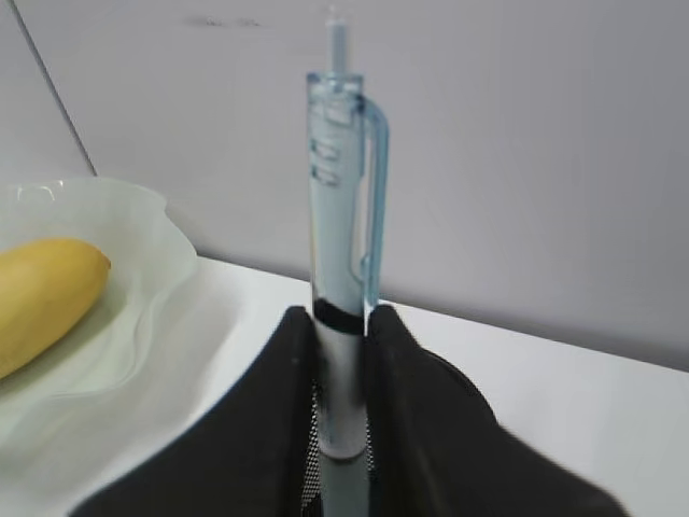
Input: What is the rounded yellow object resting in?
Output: The yellow object is resting in a white bowl.
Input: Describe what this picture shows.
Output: A dark gripper holds a pale blue pen upright in front of a black mesh container on a white surface, with a yellow fruit-like object in a white bowl to the left.
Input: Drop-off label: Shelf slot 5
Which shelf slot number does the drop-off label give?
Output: The label gives shelf slot 5.
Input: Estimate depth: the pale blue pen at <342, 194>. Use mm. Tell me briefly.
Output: Close to 99 mm.
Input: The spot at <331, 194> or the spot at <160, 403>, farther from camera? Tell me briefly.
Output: The spot at <160, 403> is further.
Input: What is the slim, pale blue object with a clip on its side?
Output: It is a pen.
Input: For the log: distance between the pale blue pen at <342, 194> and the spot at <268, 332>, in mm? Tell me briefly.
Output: It's about 224 mm.
